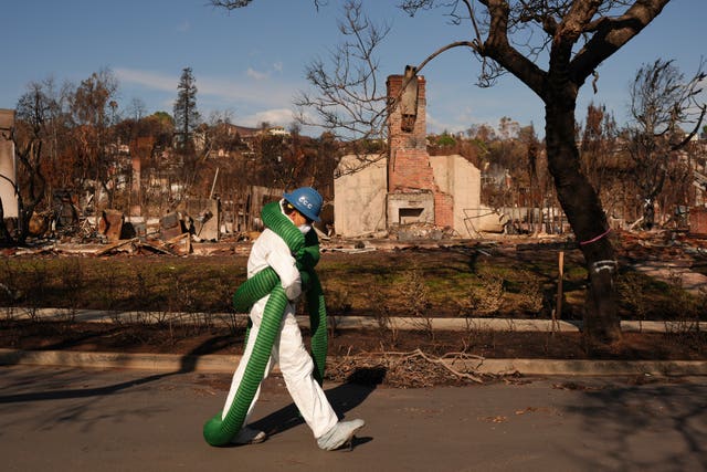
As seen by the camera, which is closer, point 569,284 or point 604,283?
point 604,283

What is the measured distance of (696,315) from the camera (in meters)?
11.7

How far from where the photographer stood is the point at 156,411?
683 centimetres

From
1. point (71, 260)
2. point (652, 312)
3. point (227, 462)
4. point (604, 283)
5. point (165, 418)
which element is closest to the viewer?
point (227, 462)

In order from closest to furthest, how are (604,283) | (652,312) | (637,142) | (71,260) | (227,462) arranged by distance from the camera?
(227,462)
(604,283)
(652,312)
(71,260)
(637,142)

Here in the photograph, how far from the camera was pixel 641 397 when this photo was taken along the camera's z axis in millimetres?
7473

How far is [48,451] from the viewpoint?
5477 mm

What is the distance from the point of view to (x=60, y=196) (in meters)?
33.1

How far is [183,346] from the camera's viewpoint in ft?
32.2

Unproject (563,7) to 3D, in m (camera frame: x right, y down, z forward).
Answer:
(3.23, -3.52, 11.84)

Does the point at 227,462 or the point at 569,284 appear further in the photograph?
the point at 569,284

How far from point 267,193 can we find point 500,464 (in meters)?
32.2

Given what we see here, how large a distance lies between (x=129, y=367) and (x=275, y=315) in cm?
431

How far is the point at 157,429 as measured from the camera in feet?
20.3

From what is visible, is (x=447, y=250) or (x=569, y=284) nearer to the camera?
(x=569, y=284)

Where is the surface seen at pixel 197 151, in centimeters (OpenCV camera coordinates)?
(-1508, -810, 7431)

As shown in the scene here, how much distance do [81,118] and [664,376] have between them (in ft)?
157

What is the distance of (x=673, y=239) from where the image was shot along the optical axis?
25.6 metres

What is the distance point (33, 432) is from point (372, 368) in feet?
12.3

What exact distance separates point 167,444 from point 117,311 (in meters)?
7.14

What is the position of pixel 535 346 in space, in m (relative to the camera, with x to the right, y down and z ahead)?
(2.34, 1.42, 9.94)

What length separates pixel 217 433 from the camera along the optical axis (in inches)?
218

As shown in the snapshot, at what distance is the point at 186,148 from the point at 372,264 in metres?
58.1
